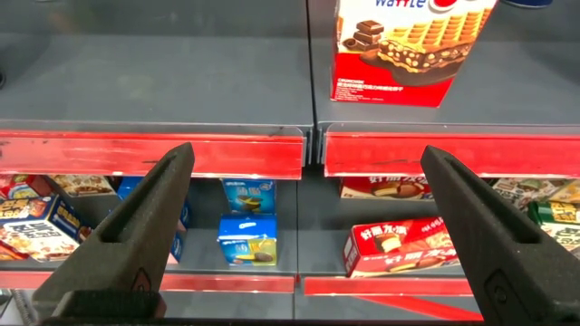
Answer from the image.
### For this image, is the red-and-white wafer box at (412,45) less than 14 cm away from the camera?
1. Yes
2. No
2

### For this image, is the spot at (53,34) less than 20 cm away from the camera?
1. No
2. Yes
1

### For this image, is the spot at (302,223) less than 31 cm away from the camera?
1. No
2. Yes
1

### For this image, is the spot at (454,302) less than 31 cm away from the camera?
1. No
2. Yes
1

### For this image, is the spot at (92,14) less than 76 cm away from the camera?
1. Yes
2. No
1

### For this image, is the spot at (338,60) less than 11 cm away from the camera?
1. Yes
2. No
2

